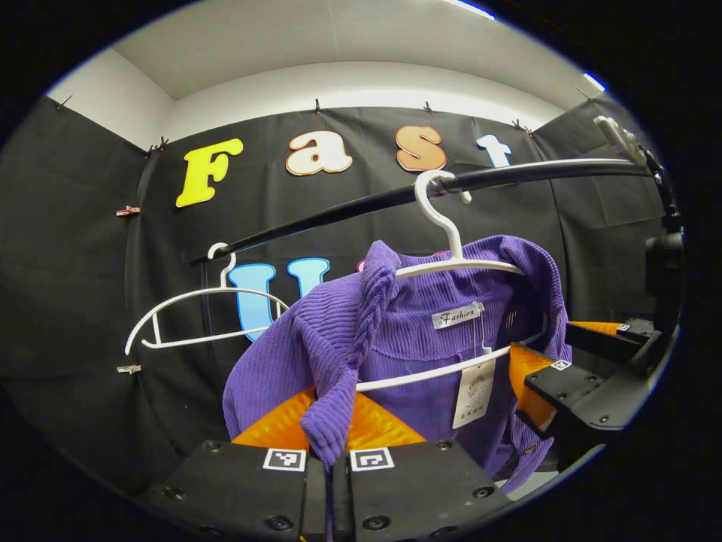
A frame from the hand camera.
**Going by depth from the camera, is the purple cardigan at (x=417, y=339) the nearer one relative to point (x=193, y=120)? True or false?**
true

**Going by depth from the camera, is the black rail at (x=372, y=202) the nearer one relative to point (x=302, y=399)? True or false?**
false

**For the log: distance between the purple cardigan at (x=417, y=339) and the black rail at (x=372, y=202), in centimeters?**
roughly 14.9cm

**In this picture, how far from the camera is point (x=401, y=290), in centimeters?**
roughly 20.6cm

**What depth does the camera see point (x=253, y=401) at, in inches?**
roughly 5.0in

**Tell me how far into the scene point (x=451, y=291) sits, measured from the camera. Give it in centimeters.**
roughly 21.6cm

